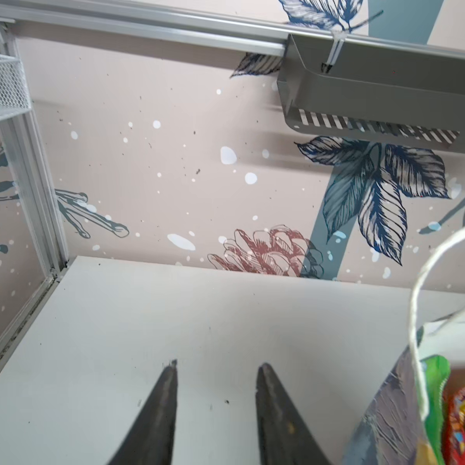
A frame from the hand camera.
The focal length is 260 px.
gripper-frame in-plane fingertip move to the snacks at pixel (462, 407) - right: 18.5 cm, then down: 11.4 cm
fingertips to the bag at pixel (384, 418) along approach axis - 3.5 cm
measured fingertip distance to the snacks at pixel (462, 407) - 22.4 cm
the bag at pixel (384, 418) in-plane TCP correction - right: 10.8 cm, then down: 9.0 cm
